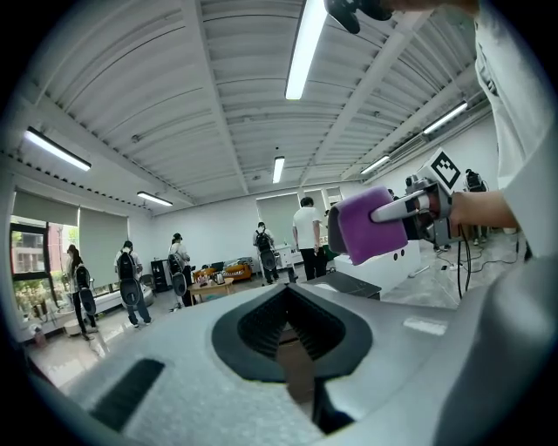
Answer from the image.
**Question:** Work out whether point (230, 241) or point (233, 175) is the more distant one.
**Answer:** point (230, 241)

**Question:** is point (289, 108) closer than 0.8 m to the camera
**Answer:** no

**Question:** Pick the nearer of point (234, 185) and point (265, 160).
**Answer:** point (265, 160)

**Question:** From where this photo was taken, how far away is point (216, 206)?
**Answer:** 4.23 m

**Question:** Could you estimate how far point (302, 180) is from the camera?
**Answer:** 4.32 m

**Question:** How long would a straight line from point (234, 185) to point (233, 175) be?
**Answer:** 0.72 m

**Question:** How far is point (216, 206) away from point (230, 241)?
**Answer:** 1.29 m

